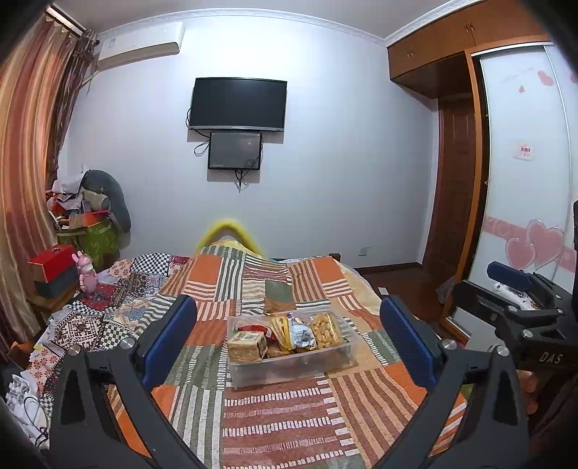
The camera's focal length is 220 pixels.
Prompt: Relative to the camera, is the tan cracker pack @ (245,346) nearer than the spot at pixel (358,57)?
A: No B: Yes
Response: B

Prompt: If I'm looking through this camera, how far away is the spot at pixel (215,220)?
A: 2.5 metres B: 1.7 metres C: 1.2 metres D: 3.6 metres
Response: B

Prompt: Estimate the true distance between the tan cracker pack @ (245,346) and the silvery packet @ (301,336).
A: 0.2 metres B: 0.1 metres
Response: B

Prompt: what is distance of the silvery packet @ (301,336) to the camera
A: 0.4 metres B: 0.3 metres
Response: A

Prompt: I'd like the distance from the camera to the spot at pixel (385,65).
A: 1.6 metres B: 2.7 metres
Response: A

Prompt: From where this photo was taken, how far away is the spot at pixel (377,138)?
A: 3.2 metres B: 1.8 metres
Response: B

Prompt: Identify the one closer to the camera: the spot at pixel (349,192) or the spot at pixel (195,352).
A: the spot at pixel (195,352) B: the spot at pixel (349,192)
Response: A

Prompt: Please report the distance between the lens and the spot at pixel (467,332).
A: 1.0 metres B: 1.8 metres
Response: A

